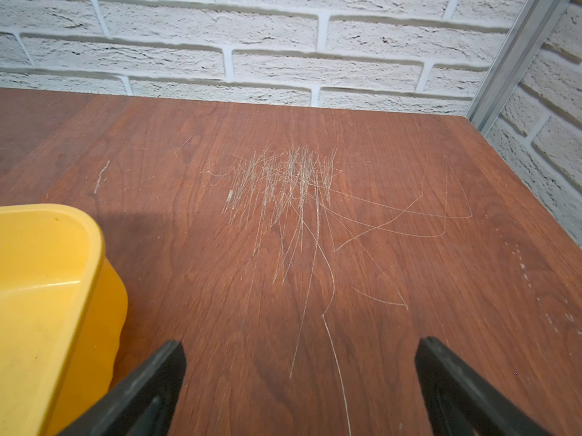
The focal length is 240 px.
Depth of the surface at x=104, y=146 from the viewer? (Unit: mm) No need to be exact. around 296 millimetres
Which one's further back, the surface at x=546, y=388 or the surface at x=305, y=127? the surface at x=305, y=127
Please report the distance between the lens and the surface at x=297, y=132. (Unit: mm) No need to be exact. around 328 millimetres
